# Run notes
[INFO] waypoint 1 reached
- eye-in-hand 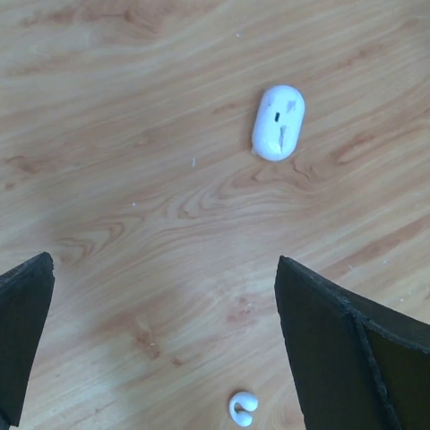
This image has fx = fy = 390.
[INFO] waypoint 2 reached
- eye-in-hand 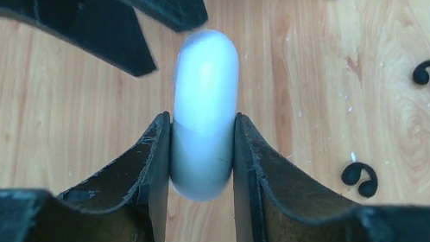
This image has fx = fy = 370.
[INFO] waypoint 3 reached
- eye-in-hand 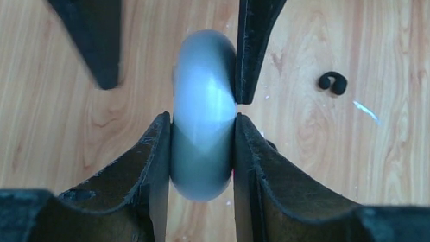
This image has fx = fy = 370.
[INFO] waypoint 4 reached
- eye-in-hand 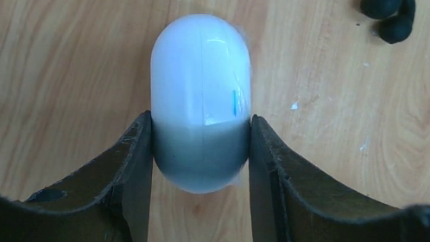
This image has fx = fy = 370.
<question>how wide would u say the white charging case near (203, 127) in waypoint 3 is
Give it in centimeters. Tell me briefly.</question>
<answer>I'd estimate 2.3 centimeters.</answer>
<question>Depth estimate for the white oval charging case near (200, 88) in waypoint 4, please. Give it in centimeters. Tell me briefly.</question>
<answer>12.8 centimeters or so.</answer>
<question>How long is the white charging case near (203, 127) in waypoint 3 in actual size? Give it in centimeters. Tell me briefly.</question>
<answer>Roughly 6.4 centimeters at its longest.</answer>
